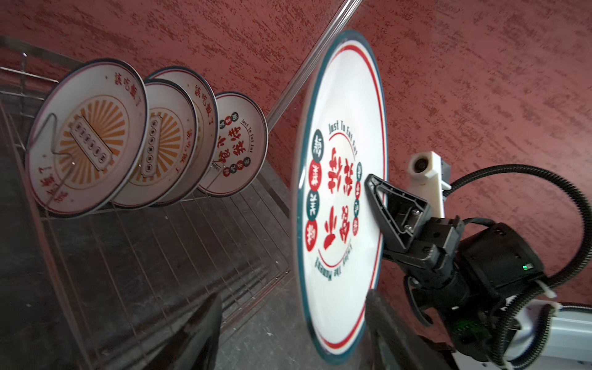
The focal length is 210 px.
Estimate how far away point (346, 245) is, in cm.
18.0
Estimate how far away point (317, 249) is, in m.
0.13
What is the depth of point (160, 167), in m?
0.29
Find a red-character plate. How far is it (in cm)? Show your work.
Position in the image: (237, 162)
Endpoints: (227, 195), (246, 96)
Apparent size = √((246 − 227)² + (195 − 96)²) = 101 px
Physical size ≈ 18.2 cm
Depth = focal length × physical size ÷ apparent size = 210 × 18.2 ÷ 101 = 37.8 cm
